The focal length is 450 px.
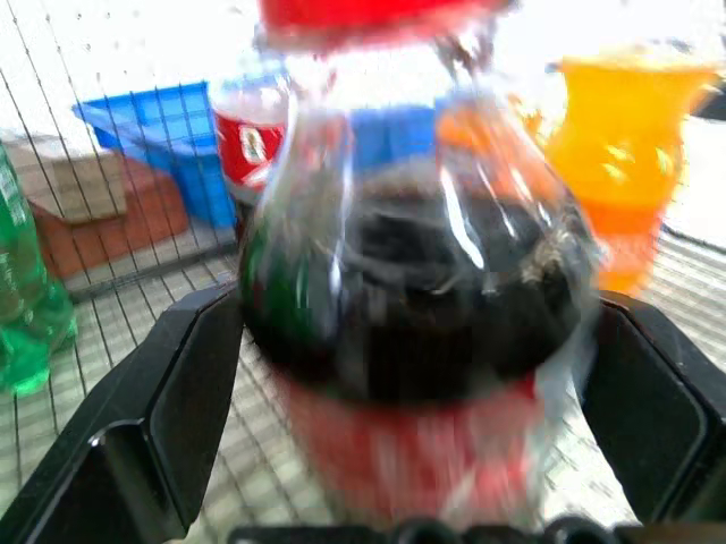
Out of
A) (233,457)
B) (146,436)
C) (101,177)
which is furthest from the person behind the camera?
(101,177)

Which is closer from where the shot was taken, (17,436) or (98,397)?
(98,397)

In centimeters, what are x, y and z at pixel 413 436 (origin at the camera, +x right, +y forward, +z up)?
(0.8, 7.2, -2.6)

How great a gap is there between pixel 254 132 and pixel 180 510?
16.9 centimetres

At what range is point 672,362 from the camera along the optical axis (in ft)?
0.222

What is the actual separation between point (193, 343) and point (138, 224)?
253 millimetres

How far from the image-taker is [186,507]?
0.226 feet

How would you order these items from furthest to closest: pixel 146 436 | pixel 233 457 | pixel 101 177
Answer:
pixel 101 177 → pixel 233 457 → pixel 146 436

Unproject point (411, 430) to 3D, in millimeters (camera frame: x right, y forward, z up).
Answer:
(8, 71, -25)

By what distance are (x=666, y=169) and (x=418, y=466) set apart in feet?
0.531

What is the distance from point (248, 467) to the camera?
15.5 centimetres

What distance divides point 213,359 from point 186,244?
0.789 feet

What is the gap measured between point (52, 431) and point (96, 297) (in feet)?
0.311

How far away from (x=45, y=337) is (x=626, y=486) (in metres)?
0.234

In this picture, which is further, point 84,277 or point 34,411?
point 84,277

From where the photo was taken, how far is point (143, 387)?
63 millimetres

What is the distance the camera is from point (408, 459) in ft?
0.246

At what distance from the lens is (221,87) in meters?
0.201

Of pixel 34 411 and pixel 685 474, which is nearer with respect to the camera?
pixel 685 474

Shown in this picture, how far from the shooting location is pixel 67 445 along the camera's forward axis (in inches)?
2.24

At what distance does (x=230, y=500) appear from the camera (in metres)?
0.145

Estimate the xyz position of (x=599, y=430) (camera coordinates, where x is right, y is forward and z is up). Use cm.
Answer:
(4.3, 8.0, -2.8)

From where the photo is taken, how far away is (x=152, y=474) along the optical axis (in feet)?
0.205
